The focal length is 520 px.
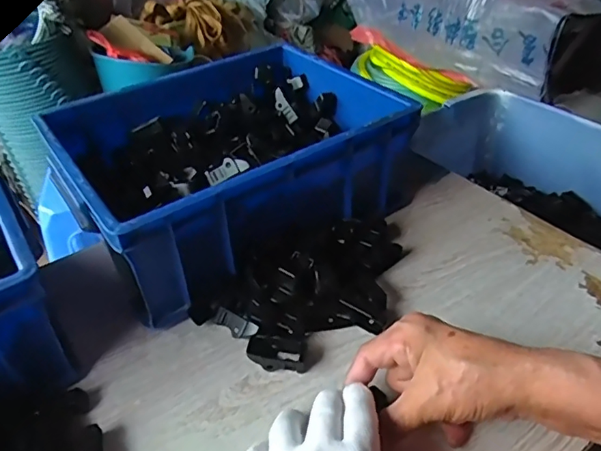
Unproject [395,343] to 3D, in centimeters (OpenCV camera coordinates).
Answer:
(7.0, 8.6, 38.3)

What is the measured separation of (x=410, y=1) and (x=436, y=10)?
126 mm

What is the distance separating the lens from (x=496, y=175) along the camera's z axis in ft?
3.417

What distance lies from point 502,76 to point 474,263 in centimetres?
99.4

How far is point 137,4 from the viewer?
6.394 ft

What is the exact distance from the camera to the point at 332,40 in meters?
2.579

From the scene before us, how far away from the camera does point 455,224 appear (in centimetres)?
58.4

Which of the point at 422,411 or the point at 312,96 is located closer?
the point at 422,411

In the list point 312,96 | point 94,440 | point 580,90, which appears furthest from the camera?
point 580,90

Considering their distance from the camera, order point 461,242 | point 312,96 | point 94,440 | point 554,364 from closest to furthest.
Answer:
1. point 554,364
2. point 94,440
3. point 461,242
4. point 312,96

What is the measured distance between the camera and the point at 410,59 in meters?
1.700

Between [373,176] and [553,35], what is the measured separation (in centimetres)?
90.6

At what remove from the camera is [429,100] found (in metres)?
1.998

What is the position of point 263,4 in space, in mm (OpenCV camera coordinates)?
(-160, -966, 2285)

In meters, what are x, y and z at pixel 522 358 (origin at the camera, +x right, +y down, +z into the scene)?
(0.144, 0.086, 0.340)

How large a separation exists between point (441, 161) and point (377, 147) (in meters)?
0.502

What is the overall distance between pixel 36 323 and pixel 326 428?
234mm

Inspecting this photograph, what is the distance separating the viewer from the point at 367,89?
1.932 ft

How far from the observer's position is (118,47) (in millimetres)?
1446

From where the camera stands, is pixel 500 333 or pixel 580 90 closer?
pixel 500 333

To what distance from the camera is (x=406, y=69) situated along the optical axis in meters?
1.950

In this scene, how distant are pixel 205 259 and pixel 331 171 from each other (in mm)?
150

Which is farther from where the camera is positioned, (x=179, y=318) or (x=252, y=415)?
(x=179, y=318)
